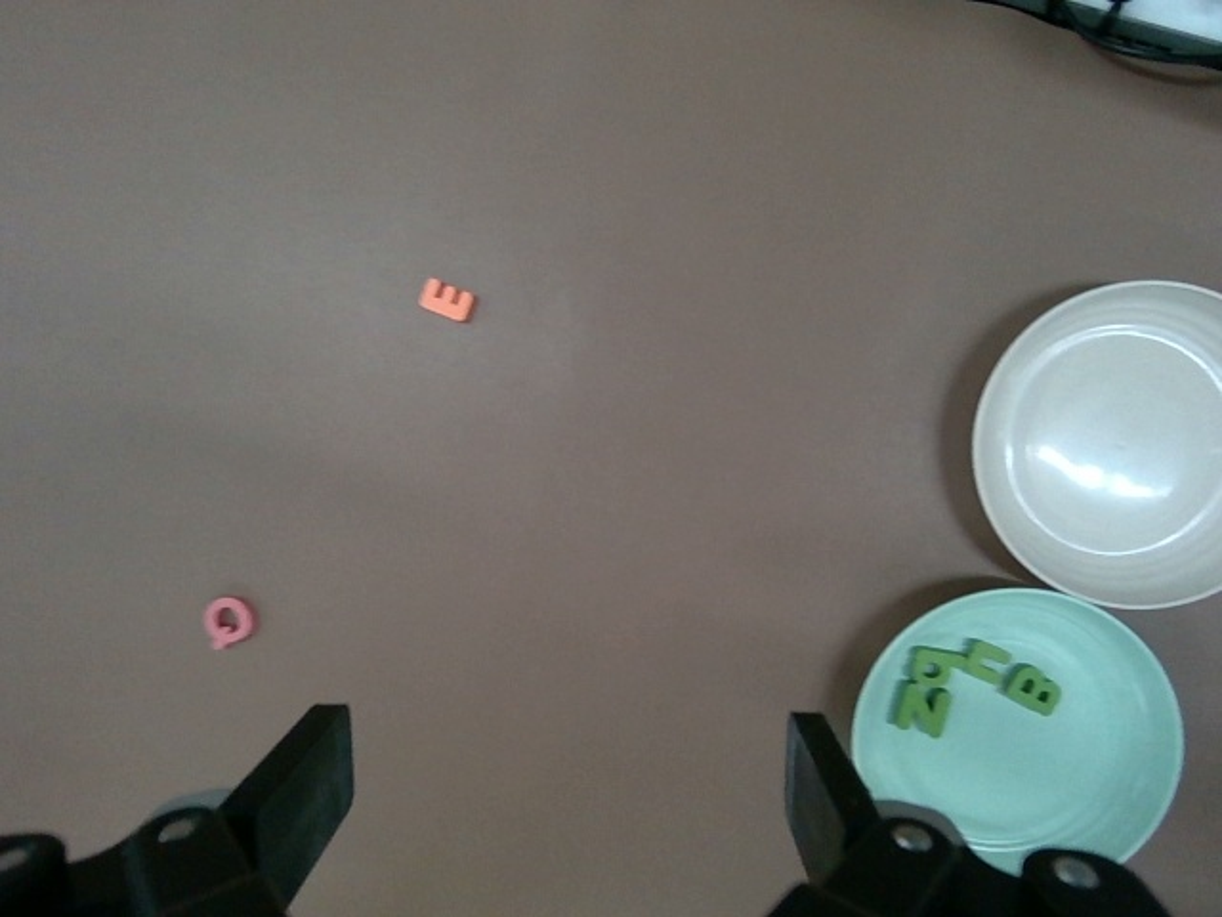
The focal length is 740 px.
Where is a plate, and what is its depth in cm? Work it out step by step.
Location: (1058, 749)
Edge pixels: (889, 647), (1167, 806)
Apparent span = √((1167 − 889)² + (806 − 647)²) = 320 px
Physical span ≈ 19.1 cm
Distance from the camera = focal length × physical span ÷ apparent span = 740 × 19.1 ÷ 320 = 44.2 cm
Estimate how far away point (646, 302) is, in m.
0.483
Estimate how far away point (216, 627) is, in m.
0.515
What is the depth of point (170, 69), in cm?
49.7
